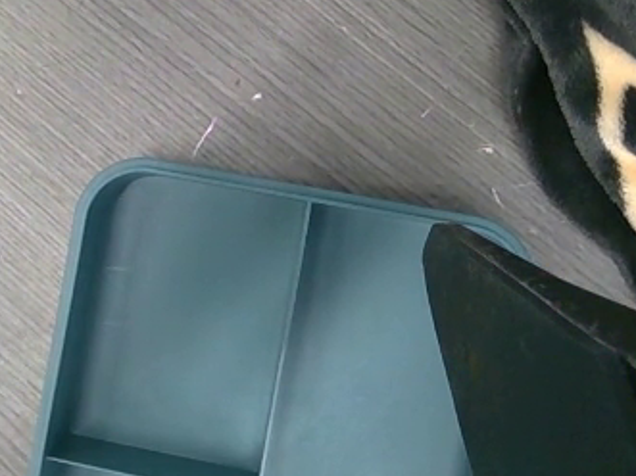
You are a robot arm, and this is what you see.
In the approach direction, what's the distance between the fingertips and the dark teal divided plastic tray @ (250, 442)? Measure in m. 0.013 m
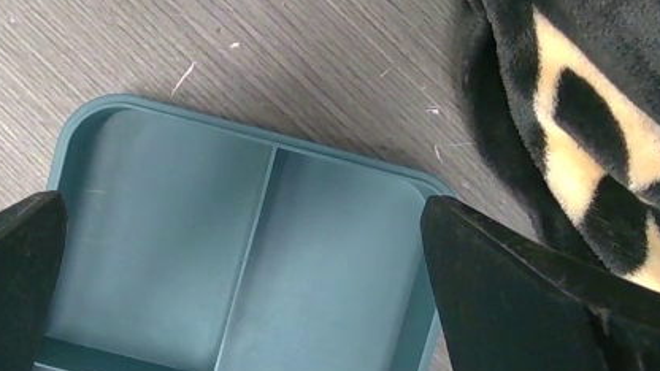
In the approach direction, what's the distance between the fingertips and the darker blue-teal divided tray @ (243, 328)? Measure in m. 0.023 m
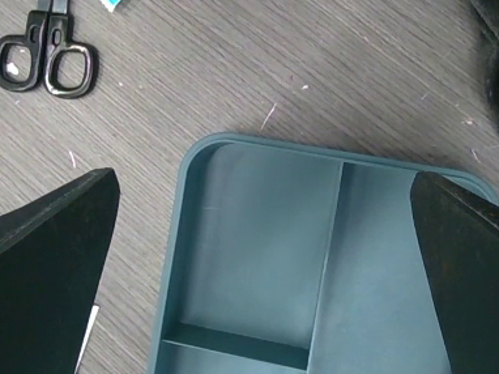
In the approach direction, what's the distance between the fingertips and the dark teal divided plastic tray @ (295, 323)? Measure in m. 0.010 m
